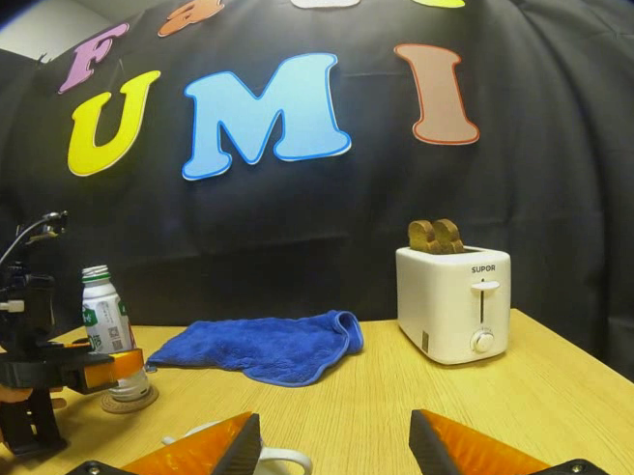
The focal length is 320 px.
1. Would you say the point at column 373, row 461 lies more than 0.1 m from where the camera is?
yep
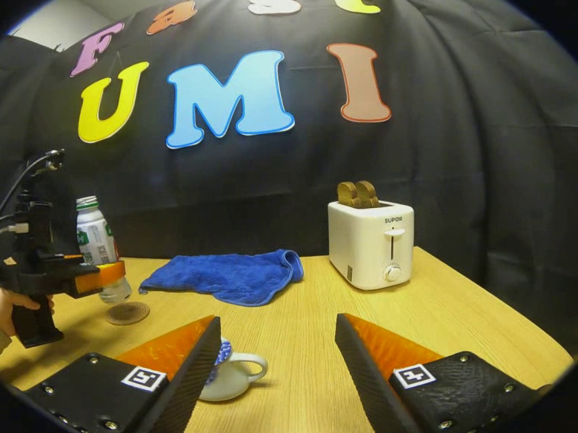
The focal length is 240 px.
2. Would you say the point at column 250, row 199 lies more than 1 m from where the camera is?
nope
